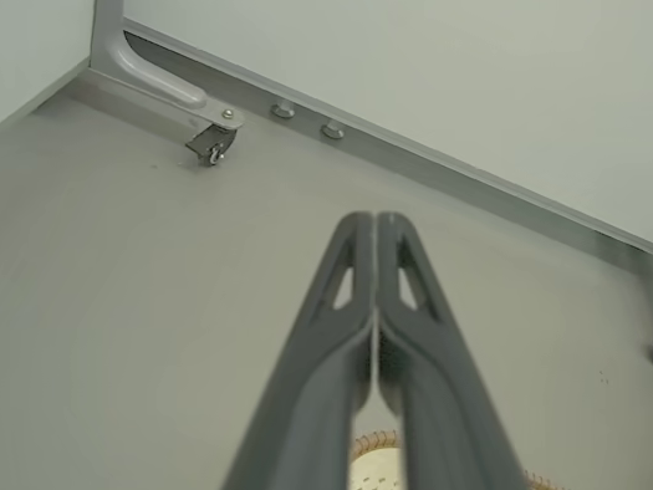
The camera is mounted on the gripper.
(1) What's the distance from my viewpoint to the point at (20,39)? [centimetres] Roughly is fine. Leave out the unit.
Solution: 61
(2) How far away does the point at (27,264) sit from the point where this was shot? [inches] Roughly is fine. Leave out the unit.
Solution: 26
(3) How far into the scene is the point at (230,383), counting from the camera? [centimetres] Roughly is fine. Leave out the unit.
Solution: 63
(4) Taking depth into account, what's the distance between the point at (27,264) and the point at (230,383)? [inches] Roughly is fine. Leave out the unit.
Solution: 10
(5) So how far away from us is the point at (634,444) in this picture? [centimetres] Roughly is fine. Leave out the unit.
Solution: 75
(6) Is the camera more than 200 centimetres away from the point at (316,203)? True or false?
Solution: false
